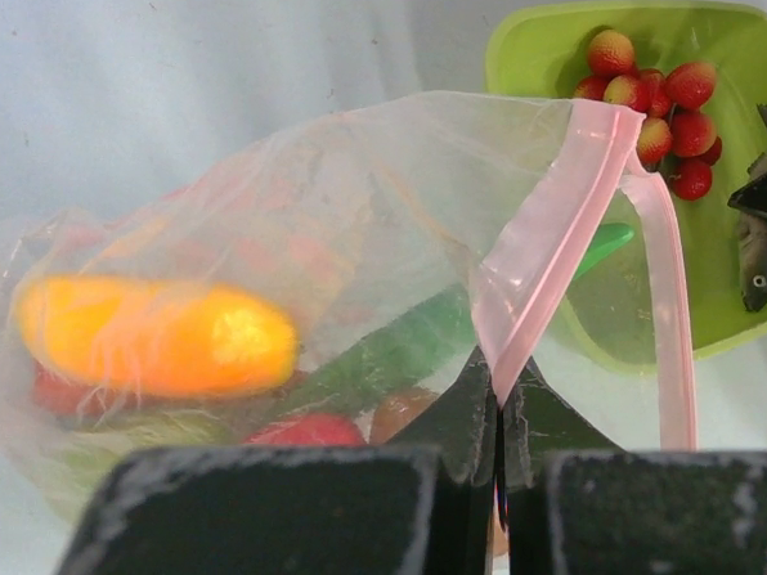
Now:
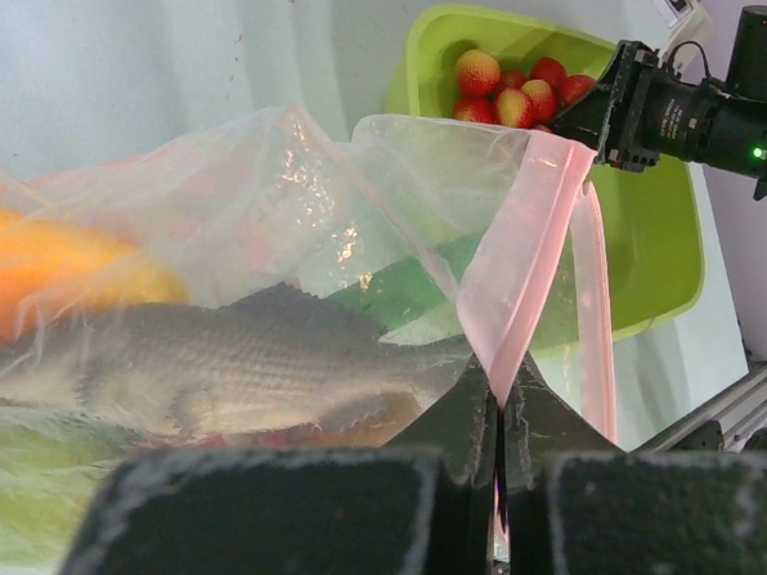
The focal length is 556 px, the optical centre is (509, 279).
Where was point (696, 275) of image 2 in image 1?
out of view
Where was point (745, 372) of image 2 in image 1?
out of view
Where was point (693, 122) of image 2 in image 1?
moved
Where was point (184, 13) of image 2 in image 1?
[282, 80]
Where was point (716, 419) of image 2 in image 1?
out of view
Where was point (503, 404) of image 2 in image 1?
on the gripper
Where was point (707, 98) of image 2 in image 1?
moved
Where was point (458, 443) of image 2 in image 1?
on the gripper
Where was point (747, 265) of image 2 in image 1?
out of view
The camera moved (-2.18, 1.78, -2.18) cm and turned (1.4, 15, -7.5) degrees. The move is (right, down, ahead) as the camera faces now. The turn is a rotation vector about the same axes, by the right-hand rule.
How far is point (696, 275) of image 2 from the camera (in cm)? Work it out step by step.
Same point in image 1: out of view, so can't triangulate
Depth by eye ≈ 59.3 cm
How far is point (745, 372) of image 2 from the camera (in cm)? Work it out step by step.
Same point in image 1: out of view, so can't triangulate
Depth by eye ≈ 80.5 cm
